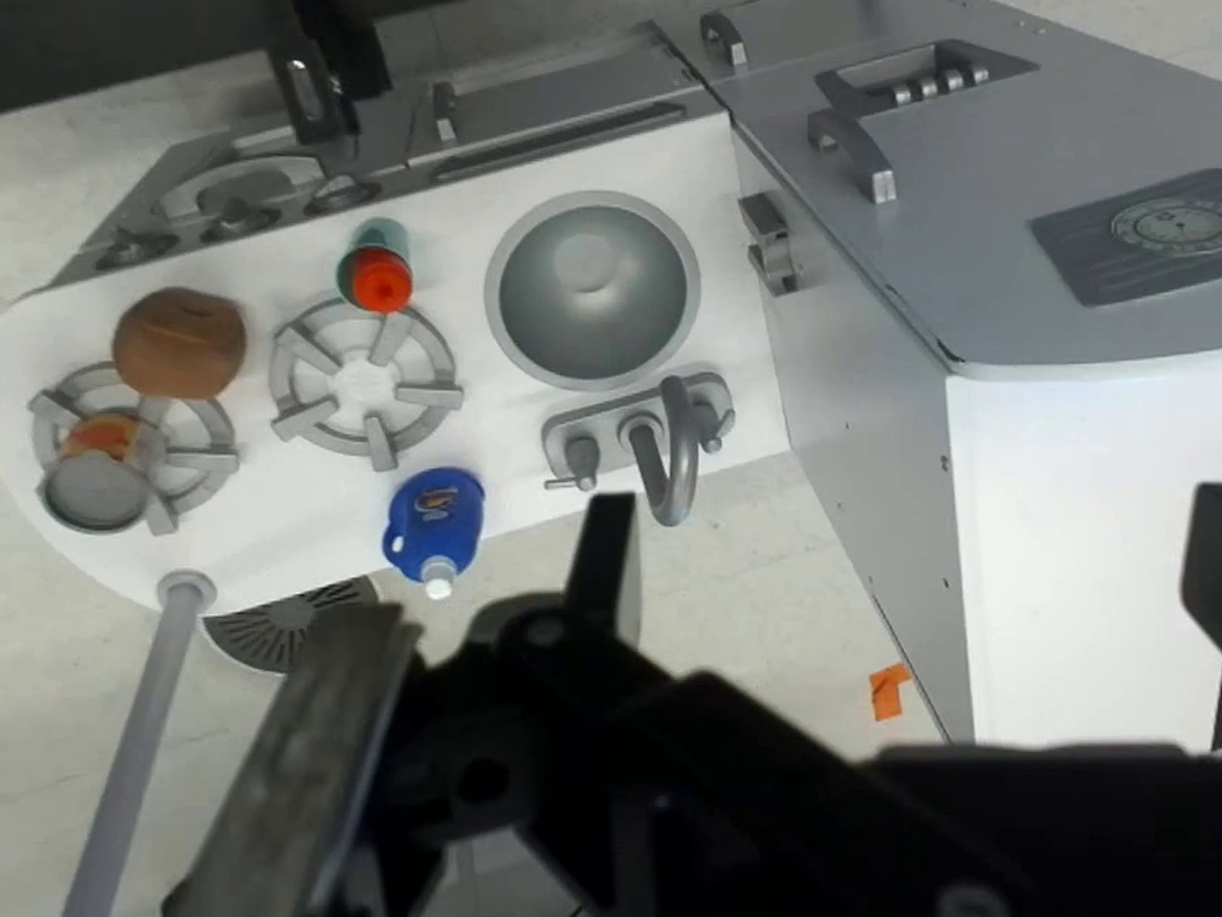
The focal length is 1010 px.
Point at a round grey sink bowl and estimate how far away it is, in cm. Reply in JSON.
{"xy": [592, 281], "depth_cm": 80.5}
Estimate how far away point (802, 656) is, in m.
1.629
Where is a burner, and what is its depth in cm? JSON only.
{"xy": [366, 391], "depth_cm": 75.2}
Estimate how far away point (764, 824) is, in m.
0.079
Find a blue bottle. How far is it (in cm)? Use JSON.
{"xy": [427, 543], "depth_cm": 73.9}
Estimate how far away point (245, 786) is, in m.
0.090
